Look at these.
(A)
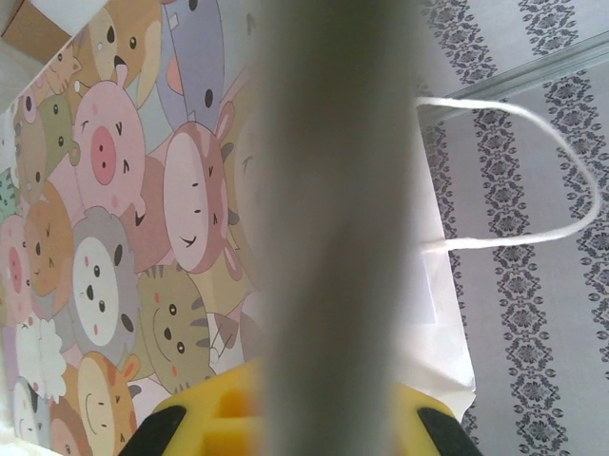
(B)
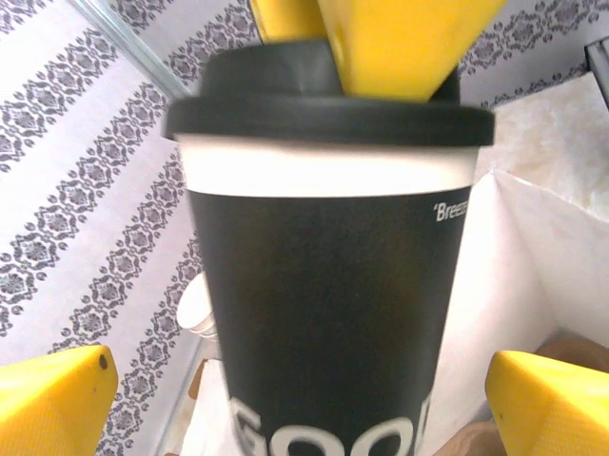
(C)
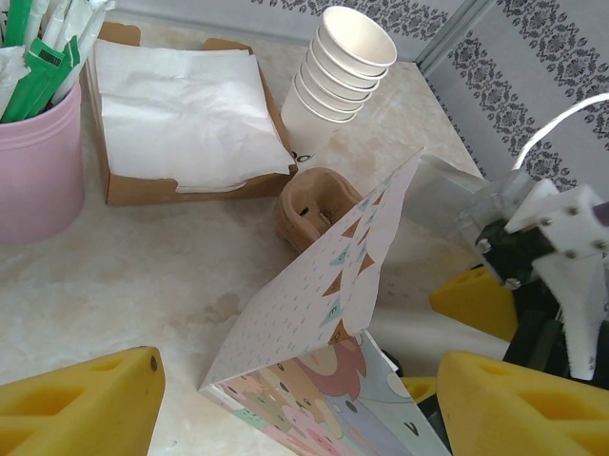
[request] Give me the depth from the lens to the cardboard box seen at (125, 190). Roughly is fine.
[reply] It's about 36 cm away.
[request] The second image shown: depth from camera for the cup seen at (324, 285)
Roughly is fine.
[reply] It's roughly 8 cm from the lens.
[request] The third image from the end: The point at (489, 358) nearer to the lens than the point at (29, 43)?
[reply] no
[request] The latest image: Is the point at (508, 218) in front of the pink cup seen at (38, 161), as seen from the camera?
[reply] yes
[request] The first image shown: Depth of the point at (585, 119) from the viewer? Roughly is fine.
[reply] It's roughly 67 cm from the lens.
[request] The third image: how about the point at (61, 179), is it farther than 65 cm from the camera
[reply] no
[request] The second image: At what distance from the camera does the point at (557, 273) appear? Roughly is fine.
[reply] I'd say 25 cm.
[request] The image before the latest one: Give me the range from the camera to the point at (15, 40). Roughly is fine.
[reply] 63 cm.
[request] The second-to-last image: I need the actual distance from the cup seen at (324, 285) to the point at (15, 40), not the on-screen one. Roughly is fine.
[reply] Around 81 cm, point to point.
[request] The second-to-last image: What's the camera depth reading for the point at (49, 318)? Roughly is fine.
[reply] I'd say 59 cm.
